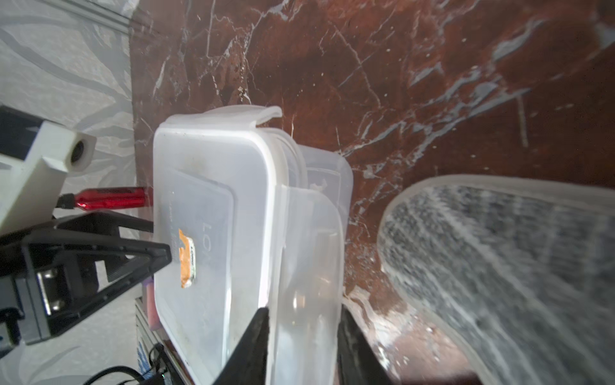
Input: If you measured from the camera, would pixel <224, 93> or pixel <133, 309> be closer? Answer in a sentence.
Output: Looking at pixel <224, 93> and pixel <133, 309>, what sits nearer the lens is pixel <224, 93>.
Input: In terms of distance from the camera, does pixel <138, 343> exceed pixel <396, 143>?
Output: Yes.
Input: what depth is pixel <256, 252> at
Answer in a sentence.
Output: From where the picture was taken, pixel <256, 252> is about 11.5 centimeters away.
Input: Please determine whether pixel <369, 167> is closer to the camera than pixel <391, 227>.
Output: No.
